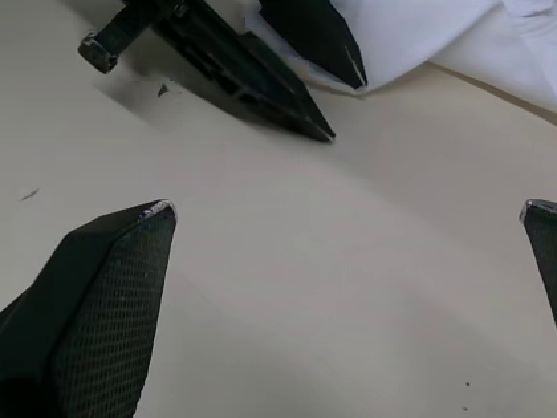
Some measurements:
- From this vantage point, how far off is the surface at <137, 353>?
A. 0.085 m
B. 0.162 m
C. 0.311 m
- A
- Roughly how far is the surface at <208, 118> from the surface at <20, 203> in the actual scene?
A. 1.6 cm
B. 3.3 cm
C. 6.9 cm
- C
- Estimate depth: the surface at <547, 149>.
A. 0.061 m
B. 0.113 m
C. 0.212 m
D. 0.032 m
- C
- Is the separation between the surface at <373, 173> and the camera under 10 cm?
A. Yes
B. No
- B
